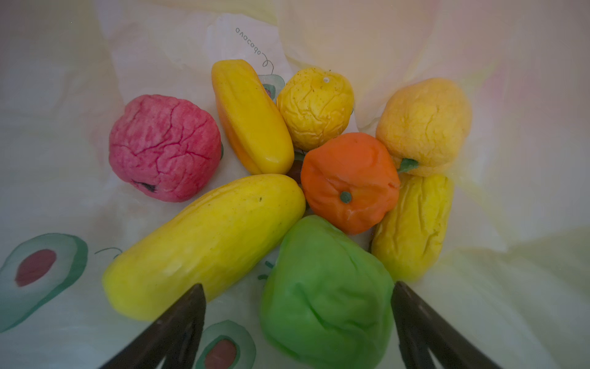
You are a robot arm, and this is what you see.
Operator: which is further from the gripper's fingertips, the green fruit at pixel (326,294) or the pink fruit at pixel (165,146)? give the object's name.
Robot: the pink fruit
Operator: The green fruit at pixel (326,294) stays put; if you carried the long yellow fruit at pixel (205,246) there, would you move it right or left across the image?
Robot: right
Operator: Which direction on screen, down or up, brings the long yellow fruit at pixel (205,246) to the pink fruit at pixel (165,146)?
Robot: up
